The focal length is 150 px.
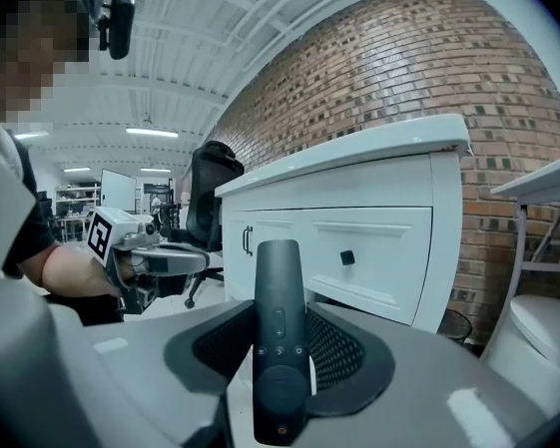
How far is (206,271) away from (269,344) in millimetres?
1357

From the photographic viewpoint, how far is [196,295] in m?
1.060

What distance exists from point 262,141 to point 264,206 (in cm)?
107.5

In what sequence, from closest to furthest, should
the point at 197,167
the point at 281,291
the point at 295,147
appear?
the point at 281,291 < the point at 197,167 < the point at 295,147

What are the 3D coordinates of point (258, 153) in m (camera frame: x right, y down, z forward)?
(-0.213, -0.693, 1.387)

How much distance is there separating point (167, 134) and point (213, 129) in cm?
125.7

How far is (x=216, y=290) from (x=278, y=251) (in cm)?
131.1

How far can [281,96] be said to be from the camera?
1.085 meters

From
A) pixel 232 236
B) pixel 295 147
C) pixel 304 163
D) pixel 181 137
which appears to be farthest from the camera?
pixel 181 137

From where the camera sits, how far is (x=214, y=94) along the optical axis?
208.3 centimetres

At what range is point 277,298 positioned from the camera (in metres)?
0.099

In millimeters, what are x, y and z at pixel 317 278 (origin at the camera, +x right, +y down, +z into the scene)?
(99, 143, 370)

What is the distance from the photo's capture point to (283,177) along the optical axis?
0.434 metres

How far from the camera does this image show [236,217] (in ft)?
2.408

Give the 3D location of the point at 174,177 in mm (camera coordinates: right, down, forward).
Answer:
(-3220, -1452, 3943)

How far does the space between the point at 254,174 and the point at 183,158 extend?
15.403ft

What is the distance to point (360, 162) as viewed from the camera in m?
0.272

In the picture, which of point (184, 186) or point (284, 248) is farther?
point (184, 186)

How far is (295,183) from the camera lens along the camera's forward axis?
0.417m

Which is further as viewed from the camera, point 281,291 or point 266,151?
point 266,151

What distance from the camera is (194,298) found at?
1019mm

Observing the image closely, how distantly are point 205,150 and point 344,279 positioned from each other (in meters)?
1.060

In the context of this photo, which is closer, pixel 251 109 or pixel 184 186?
pixel 251 109
